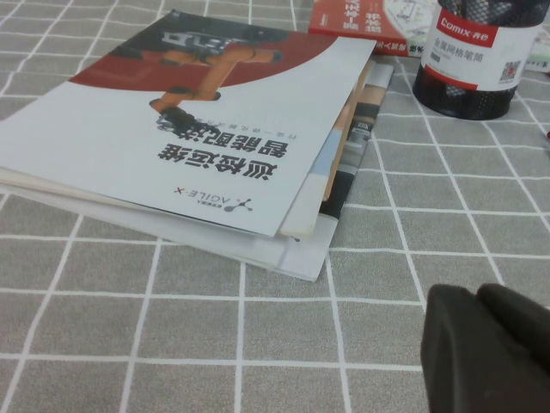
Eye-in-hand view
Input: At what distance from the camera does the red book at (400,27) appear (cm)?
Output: 53 cm.
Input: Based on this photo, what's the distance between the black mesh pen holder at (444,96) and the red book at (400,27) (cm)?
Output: 14 cm.
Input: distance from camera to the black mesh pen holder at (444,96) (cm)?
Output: 43 cm.
